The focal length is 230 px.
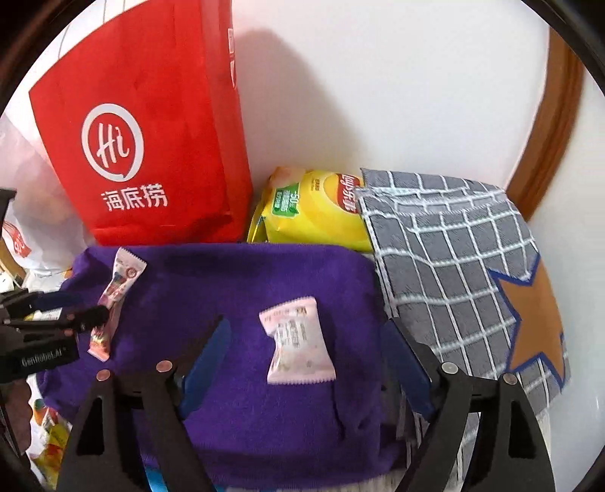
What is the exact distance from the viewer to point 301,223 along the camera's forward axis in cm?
23.8

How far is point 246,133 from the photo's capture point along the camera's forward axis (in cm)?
25.6

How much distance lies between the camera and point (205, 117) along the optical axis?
0.442ft

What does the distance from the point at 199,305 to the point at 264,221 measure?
0.108 meters

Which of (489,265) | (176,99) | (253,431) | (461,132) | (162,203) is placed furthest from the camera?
(461,132)

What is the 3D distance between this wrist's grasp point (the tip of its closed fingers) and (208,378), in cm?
6.8

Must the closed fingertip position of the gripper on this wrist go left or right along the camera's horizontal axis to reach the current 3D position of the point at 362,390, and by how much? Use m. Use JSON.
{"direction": "right", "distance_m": 0.038}

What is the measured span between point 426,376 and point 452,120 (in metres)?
0.331

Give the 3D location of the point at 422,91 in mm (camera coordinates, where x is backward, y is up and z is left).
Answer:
(-211, 210, -145)

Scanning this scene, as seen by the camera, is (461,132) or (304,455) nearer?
(304,455)

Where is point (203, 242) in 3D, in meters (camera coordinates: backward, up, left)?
(-0.235, 0.017, 0.113)

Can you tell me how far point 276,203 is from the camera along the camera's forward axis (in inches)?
9.52

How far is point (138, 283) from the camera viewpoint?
21.1 cm

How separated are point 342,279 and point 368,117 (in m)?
0.203

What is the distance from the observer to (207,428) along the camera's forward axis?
0.137 m

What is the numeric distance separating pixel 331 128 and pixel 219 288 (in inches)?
8.98

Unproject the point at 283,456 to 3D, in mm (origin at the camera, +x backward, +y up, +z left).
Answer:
(-128, -151, 18)

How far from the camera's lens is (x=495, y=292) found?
200mm

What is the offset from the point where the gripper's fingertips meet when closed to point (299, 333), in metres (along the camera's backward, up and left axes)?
(-0.054, -0.025, 0.007)

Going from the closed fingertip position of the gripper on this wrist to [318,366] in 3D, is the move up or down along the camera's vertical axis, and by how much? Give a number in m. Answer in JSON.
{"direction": "down", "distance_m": 0.050}

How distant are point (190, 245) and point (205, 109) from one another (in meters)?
0.135

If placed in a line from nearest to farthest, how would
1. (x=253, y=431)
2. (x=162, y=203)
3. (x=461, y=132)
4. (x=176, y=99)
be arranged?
(x=176, y=99) → (x=253, y=431) → (x=162, y=203) → (x=461, y=132)

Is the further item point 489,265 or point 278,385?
point 489,265

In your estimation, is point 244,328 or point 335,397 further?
point 244,328

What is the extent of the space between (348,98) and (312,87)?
0.151 feet

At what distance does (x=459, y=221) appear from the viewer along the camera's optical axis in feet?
0.776

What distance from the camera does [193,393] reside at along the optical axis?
0.063 metres
